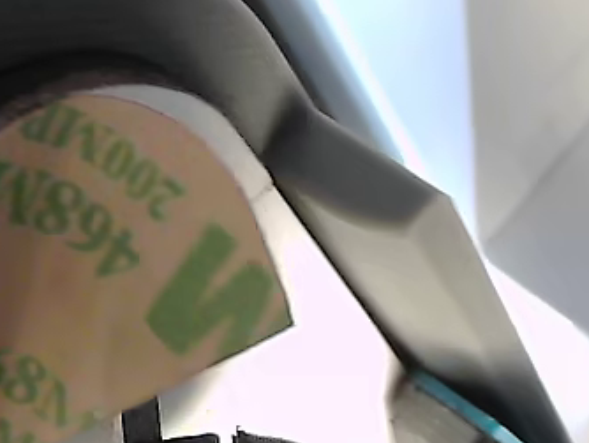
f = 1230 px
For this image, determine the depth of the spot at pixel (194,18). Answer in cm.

Approximately 12.0 cm.

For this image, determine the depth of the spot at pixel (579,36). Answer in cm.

Approximately 33.8 cm.

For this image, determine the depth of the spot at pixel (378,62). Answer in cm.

Approximately 29.0 cm.

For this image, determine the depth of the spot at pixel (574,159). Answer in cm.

Approximately 35.8 cm.

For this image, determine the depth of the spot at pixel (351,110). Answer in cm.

Approximately 29.7 cm.

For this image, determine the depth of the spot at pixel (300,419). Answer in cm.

Approximately 15.6 cm.

